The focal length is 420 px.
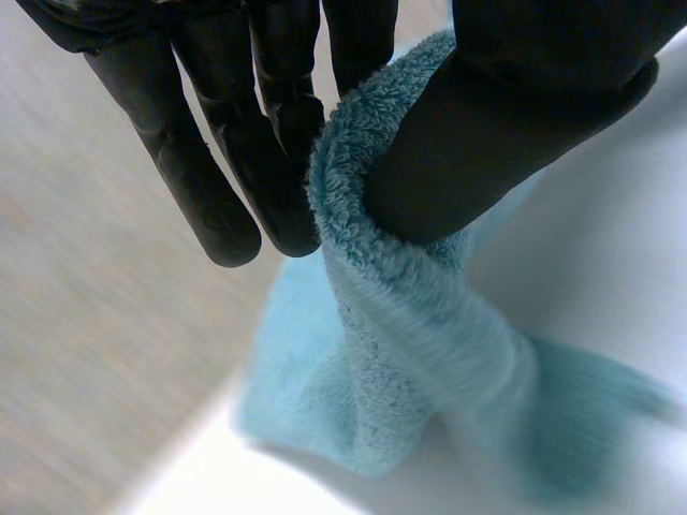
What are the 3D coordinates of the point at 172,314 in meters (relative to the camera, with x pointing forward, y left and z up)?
(0.662, 0.271, -0.085)

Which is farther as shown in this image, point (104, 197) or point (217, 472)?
point (104, 197)

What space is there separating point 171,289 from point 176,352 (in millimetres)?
101

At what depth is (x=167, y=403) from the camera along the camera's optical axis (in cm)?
65.6

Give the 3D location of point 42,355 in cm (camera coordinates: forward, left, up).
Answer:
(59.8, 43.3, -13.6)

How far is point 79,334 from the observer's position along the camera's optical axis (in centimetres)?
61.5

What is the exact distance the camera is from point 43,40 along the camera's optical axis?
0.610 m

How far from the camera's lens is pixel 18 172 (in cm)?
59.3

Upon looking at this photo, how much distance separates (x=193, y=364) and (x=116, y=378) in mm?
111

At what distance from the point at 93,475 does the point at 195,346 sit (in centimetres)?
23.1

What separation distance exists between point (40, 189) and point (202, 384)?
1.232ft

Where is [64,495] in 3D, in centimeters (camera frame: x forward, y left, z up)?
(60.3, 40.3, -33.8)

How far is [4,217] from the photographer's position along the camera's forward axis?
586 mm

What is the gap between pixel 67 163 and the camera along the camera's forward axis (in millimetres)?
615

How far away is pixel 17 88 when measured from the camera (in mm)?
595

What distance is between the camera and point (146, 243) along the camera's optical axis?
0.651m

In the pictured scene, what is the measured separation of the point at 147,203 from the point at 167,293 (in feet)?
0.473

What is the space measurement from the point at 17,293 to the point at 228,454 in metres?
0.387

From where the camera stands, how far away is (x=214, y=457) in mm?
503
